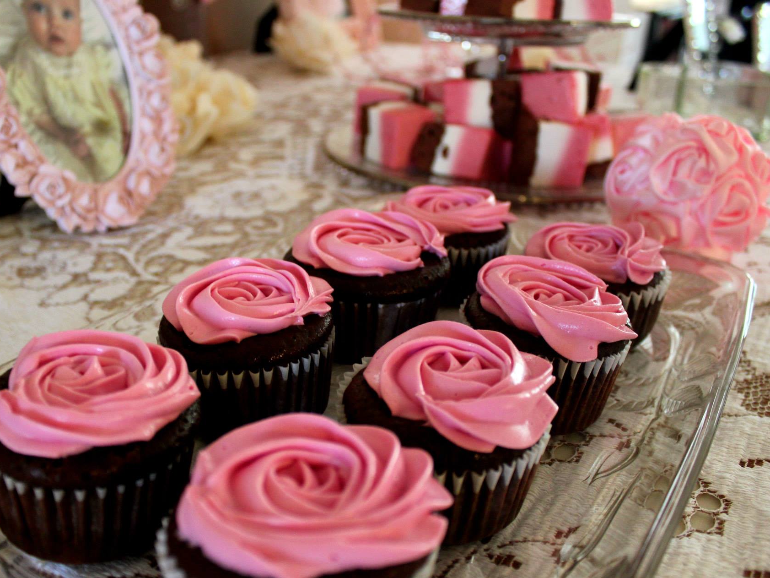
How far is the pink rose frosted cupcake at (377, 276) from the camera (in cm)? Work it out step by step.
Edges: (431, 225), (338, 363)
Physical size ≈ 7.2 cm
Size in the image = sqrt((431 - 338)^2 + (363 - 225)^2) = 166 px
Focal length ≈ 1090 px
Distance from the camera = focal length * physical size / size in the image = 1090 * 7.2 / 166 = 47.3 cm
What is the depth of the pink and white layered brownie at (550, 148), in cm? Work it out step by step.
Edges: (512, 145), (587, 159)
Physical size ≈ 4.5 cm
Size in the image = sqrt((587 - 512)^2 + (159 - 145)^2) = 76 px
Distance from the camera = focal length * physical size / size in the image = 1090 * 4.5 / 76 = 64.5 cm
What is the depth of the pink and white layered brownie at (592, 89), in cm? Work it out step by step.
Edges: (561, 60), (603, 111)
Physical size ≈ 4.0 cm
Size in the image = sqrt((603 - 561)^2 + (111 - 60)^2) = 66 px
Distance from the camera = focal length * physical size / size in the image = 1090 * 4.0 / 66 = 66.1 cm
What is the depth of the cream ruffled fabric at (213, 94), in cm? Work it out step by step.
Edges: (187, 40), (187, 155)
Physical size ≈ 8.0 cm
Size in the image = 155 - 40 = 115 px
Distance from the camera = focal length * physical size / size in the image = 1090 * 8.0 / 115 = 75.8 cm
